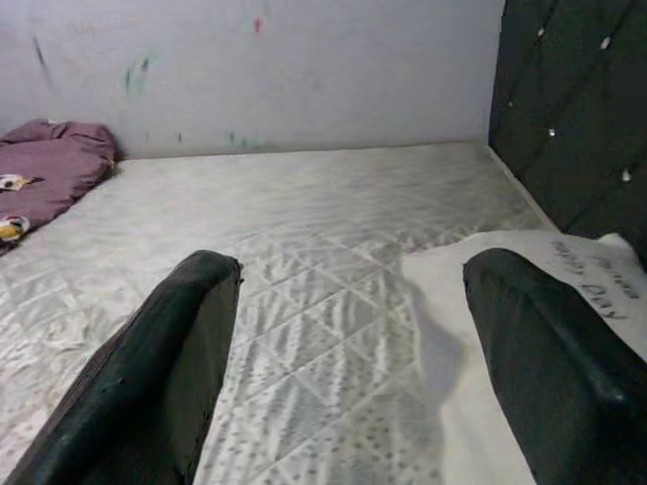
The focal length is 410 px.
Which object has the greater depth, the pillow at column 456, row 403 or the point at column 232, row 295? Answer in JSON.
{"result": "pillow at column 456, row 403"}
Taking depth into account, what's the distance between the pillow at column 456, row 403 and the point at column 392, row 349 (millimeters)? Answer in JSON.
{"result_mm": 239}
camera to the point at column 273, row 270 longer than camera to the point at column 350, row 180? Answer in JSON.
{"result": false}
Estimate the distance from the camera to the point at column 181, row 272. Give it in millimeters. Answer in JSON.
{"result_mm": 83}
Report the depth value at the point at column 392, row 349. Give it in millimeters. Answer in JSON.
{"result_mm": 623}
